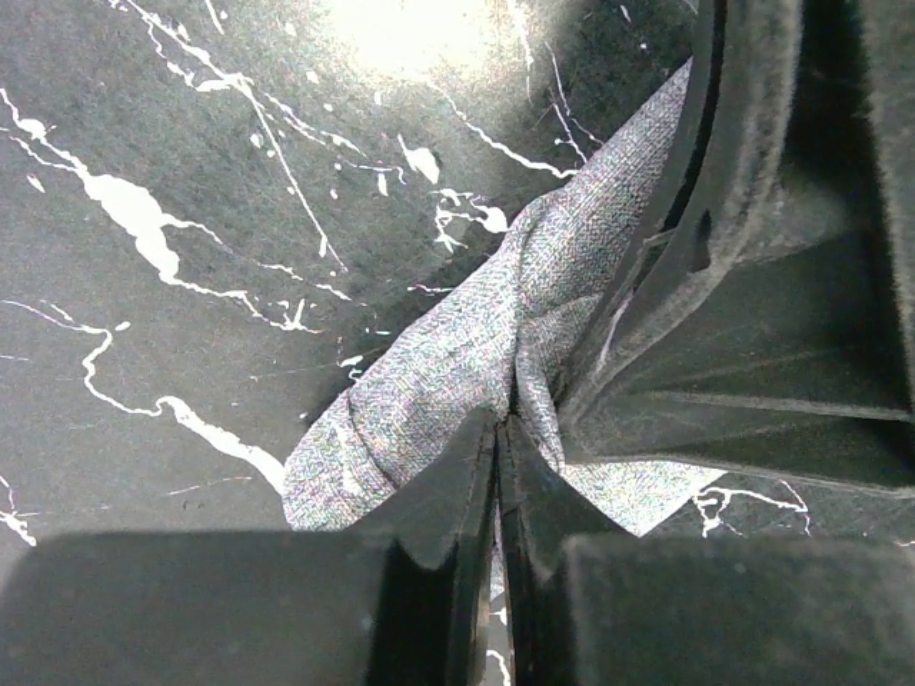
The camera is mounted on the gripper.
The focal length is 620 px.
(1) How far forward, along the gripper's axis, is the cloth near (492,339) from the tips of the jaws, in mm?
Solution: 11 millimeters.
